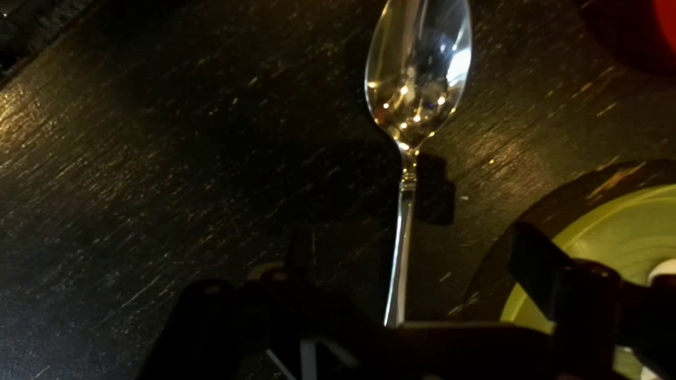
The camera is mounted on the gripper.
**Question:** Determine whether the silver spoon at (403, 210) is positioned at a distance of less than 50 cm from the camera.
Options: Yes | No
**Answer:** Yes

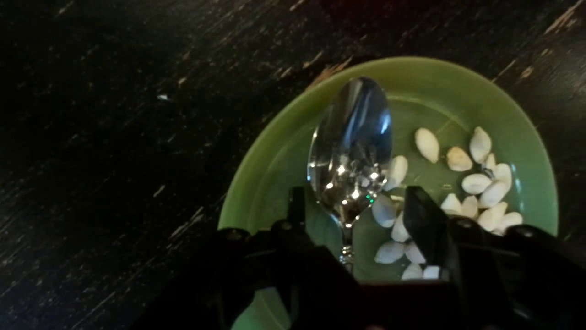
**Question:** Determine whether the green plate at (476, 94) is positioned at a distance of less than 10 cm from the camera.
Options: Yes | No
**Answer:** No

